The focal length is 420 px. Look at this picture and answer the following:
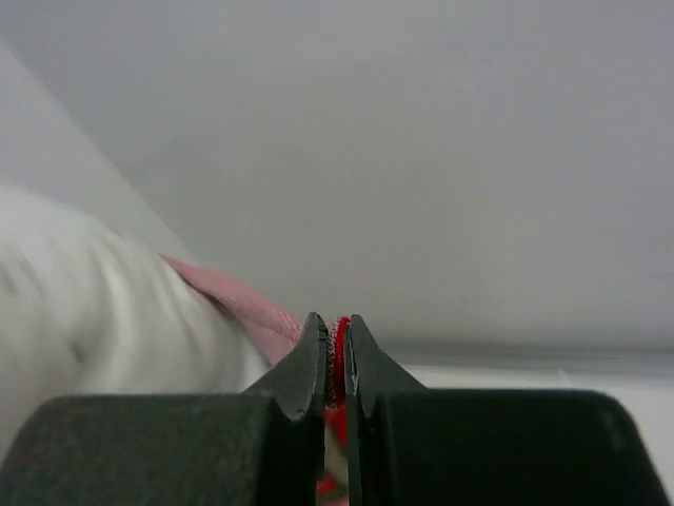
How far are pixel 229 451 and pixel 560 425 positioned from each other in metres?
0.026

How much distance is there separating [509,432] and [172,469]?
2.6cm

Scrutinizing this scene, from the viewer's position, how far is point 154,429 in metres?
0.032

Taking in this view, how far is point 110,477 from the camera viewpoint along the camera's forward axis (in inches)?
1.18

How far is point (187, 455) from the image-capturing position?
0.031 meters

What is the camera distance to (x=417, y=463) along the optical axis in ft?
0.104

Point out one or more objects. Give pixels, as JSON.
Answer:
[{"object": "pillowcase", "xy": [243, 300]}, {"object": "blurred pillow", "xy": [96, 306]}]

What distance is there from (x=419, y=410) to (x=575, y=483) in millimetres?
12

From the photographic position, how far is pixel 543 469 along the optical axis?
3.0 cm

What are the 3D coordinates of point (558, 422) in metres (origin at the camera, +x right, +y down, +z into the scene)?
(0.017, 0.013, 0.033)

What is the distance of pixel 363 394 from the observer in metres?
0.076

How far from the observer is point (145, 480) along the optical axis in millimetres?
30

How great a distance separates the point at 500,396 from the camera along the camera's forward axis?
36 millimetres

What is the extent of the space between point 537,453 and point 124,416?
32 mm

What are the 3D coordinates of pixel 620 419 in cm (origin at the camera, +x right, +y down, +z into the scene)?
(2.3, 1.3, 3.4)
